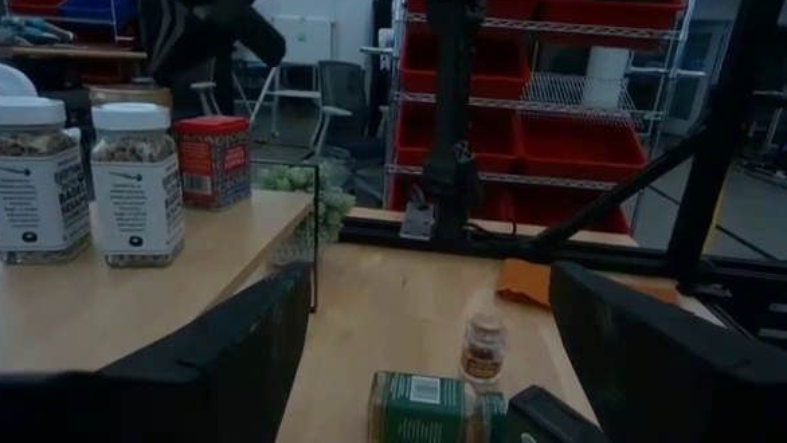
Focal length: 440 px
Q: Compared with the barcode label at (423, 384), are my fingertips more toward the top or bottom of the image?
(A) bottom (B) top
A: (B) top
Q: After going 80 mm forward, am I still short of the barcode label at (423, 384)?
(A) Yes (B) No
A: (A) Yes
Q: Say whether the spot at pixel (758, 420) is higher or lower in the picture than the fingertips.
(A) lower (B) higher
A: (A) lower
